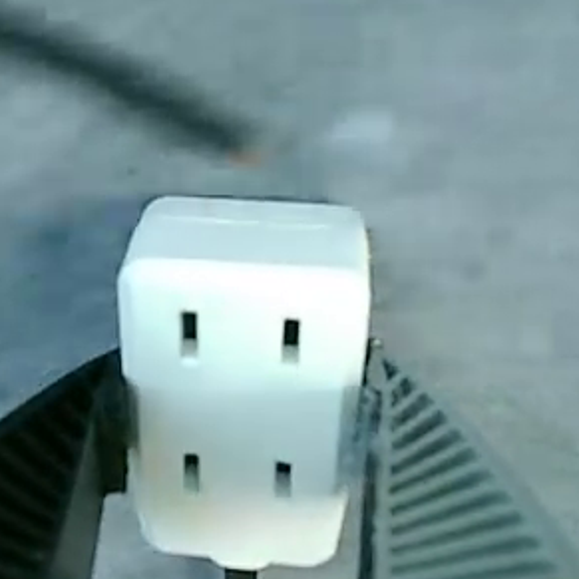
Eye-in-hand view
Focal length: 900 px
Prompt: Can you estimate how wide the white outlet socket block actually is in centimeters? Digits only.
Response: 3.3

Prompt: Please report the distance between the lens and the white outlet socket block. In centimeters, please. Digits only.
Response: 12.9

